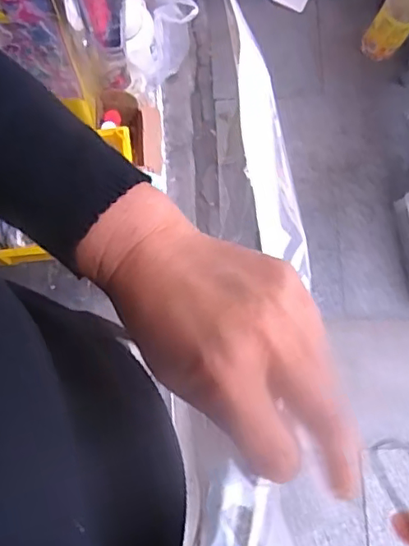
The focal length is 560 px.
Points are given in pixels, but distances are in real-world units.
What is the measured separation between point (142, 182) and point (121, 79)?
97.8 centimetres

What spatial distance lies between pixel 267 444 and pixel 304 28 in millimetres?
1485

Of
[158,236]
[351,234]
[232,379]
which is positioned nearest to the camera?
[232,379]

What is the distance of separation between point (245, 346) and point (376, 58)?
140.0 cm

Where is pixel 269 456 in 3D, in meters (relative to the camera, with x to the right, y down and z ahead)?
(0.025, 0.071, 0.225)

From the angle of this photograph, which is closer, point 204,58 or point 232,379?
point 232,379

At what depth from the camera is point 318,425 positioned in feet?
0.734

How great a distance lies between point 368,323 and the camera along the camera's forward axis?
144.0 cm

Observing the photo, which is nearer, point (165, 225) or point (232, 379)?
point (232, 379)

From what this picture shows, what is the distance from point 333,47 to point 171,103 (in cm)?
47.3

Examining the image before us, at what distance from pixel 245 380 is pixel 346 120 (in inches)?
53.52

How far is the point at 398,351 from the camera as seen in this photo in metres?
1.427

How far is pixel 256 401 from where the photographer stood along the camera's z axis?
8.81 inches

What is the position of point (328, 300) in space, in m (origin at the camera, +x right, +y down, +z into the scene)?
(0.283, 0.062, 1.328)

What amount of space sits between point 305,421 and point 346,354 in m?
1.281

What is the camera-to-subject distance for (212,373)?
8.88 inches

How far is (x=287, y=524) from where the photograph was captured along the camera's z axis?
119.1 cm

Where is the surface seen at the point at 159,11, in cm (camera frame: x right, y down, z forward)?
(-10.2, -59.1, 124.9)

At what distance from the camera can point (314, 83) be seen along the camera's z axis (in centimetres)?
146.8

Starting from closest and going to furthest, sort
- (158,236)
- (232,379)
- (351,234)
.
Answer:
(232,379), (158,236), (351,234)

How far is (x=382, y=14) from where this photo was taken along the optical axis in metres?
1.314

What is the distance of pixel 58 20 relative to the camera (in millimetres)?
727
